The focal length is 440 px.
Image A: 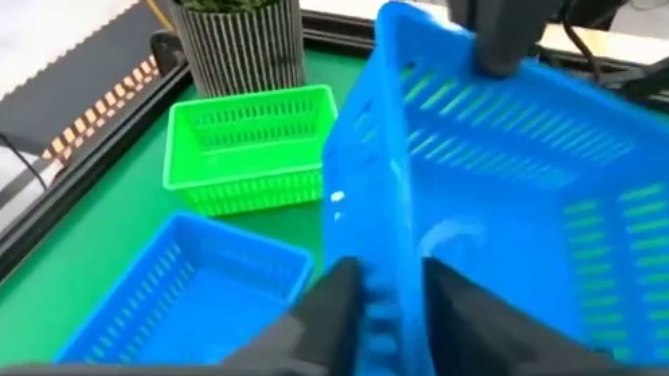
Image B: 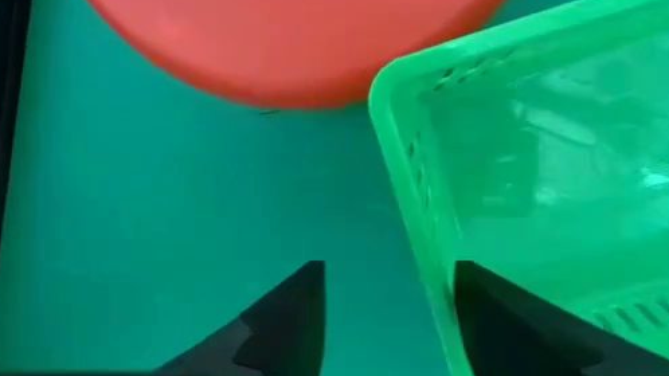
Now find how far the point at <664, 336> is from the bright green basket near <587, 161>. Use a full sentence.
The segment joining the bright green basket near <587, 161> and the point at <664, 336> has a length of 6.1 cm.
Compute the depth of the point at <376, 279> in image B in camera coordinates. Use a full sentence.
The point at <376, 279> in image B has a depth from the camera of 16.0 cm.
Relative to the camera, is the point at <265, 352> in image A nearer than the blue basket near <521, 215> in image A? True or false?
true
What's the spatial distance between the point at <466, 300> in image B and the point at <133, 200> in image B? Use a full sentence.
The point at <466, 300> in image B and the point at <133, 200> in image B are 12.3 cm apart.
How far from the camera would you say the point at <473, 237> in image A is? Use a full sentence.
The estimated depth of the point at <473, 237> in image A from the camera is 16.7 cm.
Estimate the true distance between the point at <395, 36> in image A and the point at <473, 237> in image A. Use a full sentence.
From the point at <395, 36> in image A to the point at <473, 237> in image A it is 8.7 cm.
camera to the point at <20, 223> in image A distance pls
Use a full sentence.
From the lens, the point at <20, 223> in image A is about 38.0 cm away.
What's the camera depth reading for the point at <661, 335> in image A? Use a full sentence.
Measured from the camera, the point at <661, 335> in image A is 16.3 cm away.
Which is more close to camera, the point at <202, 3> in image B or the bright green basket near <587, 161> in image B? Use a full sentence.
Of the two, the point at <202, 3> in image B and the bright green basket near <587, 161> in image B, the one nearest the camera is the point at <202, 3> in image B.
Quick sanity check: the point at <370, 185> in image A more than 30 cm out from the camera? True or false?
false
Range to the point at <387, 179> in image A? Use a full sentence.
From the lens, the point at <387, 179> in image A is about 9.6 cm away.
